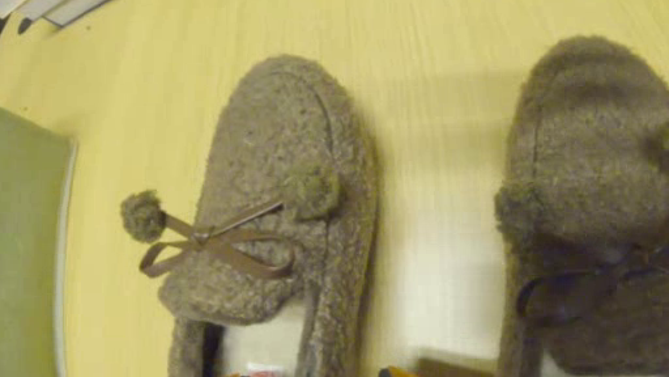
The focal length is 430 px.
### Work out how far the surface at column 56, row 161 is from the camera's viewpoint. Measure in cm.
30.2 centimetres.

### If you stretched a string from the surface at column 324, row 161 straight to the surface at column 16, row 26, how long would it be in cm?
76.5 centimetres.

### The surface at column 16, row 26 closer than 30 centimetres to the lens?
Nope.

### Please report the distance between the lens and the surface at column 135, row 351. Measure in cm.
23.8 centimetres.

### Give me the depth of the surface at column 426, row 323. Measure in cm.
18.0 centimetres.

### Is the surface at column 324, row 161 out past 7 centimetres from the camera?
Yep.

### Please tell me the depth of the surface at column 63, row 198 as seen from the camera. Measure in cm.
30.3 centimetres.

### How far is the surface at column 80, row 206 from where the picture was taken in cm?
30.0 centimetres.

